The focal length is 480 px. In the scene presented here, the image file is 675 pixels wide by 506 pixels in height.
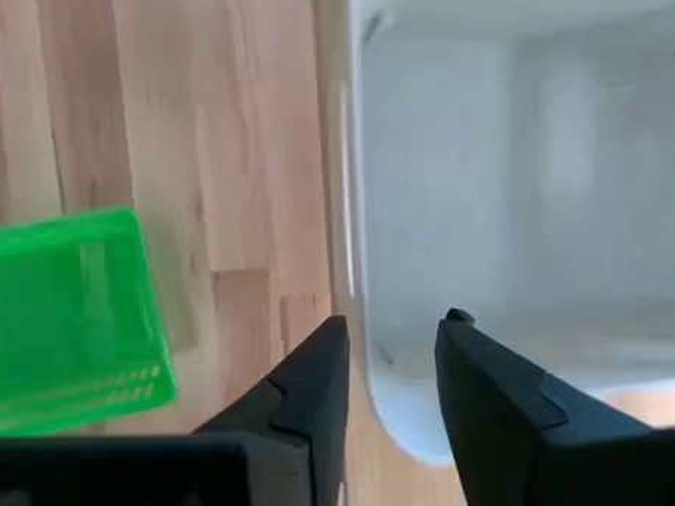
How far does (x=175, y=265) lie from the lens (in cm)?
32.5

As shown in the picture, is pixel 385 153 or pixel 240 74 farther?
pixel 240 74

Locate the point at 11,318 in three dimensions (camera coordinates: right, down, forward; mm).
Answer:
(-206, 42, 307)

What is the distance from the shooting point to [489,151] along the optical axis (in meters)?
0.201

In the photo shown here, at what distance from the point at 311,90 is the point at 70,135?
0.158m

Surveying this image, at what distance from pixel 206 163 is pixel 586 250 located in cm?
23.6

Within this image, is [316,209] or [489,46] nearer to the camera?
[489,46]

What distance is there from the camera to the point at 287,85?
330 millimetres

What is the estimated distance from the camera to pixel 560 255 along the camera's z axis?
20.9 cm

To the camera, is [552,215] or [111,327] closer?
[552,215]

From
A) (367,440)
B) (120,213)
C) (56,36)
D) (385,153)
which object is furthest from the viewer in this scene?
(367,440)

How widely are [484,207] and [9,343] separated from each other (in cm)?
30.0

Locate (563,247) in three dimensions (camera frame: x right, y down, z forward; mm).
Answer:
(99, -2, 209)

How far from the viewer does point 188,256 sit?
32.6 cm

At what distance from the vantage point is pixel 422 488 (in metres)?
0.368

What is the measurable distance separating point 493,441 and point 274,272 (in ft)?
0.895

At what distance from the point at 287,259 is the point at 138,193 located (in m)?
0.107

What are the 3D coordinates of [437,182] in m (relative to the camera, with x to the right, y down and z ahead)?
(0.041, -0.029, 0.198)

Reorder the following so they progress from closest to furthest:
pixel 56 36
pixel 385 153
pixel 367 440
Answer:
1. pixel 385 153
2. pixel 56 36
3. pixel 367 440

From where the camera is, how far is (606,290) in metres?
0.213

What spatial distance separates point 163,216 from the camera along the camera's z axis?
321 mm

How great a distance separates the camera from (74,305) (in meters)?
0.313

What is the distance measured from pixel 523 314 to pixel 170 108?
25.1 centimetres
